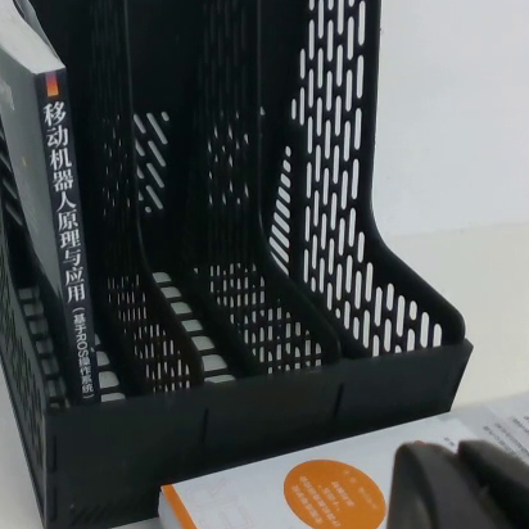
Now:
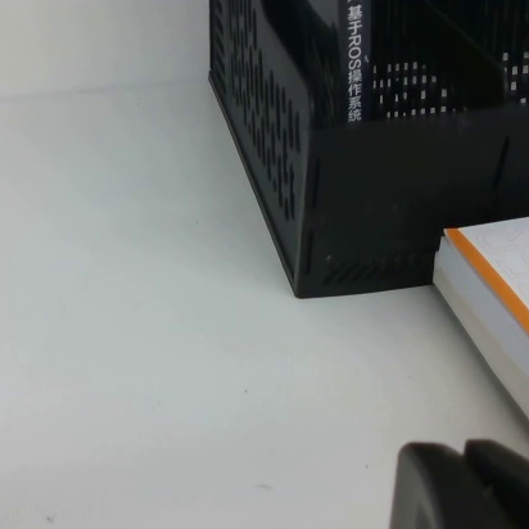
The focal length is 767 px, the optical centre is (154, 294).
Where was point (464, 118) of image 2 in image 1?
[170, 399]
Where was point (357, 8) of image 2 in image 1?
[81, 315]
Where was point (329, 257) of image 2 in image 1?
[72, 505]
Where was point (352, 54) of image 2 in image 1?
[80, 346]
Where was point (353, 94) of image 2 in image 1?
[84, 374]
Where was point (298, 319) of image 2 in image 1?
out of view
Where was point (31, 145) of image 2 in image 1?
out of view
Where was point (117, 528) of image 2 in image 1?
out of view
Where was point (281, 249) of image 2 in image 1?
[35, 486]
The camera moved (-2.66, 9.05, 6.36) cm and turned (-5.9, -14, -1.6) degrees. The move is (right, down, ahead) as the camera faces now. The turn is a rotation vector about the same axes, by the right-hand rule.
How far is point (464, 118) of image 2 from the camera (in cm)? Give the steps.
In image 1: (170, 399)
Lens distortion: small
With the camera's turn undone = (170, 399) rotated by (5.9, 14, 1.6) degrees = (359, 324)
Disparity in y = 324 - 118 = 206 px
Pixels from centre = 324 - 294 = 30 px
Depth = (focal length * move down - pixels from centre * move ahead) / disparity = (767 * 9.05 - 30 * 6.36) / 206 = (6941.35 - 190.8) / 206 = 6750.55 / 206 = 32.8 cm
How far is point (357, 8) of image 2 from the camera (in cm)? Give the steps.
In image 1: (81, 315)
Lens distortion: small
With the camera's turn undone = (81, 315) rotated by (5.9, 14, 1.6) degrees = (270, 236)
Disparity in y = 236 - 8 = 228 px
Pixels from centre = 236 - 294 = -58 px
Depth = (focal length * move down - pixels from centre * move ahead) / disparity = (767 * 9.05 - (-58) * 6.36) / 228 = (6941.35 - (-368.88)) / 228 = 7310.23 / 228 = 32.1 cm
